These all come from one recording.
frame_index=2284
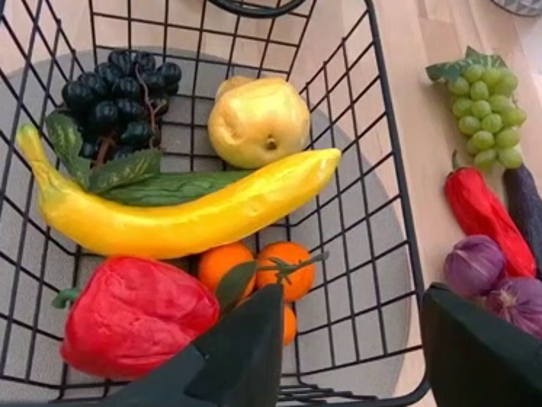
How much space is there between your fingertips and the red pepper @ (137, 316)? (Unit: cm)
17.8
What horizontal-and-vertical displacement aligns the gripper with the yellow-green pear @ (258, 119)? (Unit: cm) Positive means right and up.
[-4.8, +0.6]
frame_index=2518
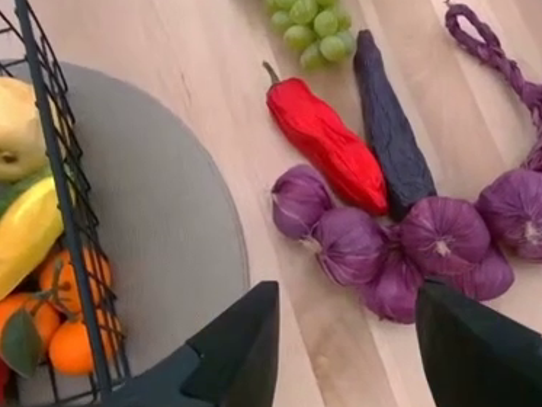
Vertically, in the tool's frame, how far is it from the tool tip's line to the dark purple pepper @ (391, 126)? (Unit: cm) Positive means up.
+0.1
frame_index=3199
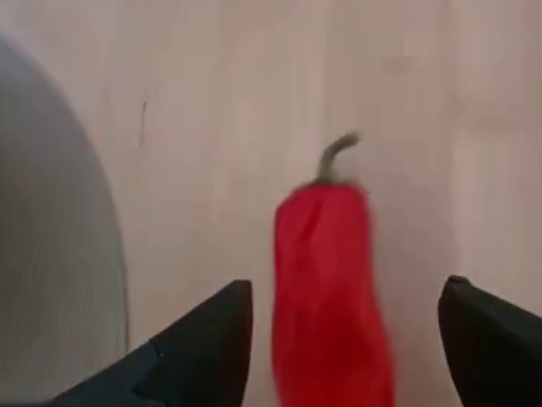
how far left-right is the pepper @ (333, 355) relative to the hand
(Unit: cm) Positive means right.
-0.4
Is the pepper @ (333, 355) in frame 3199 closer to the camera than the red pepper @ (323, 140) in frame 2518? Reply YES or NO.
YES
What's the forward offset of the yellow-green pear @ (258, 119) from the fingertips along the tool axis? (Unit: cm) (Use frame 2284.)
24.3
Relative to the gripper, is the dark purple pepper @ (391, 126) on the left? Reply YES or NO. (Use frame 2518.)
NO
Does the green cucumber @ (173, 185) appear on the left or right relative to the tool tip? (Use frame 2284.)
left
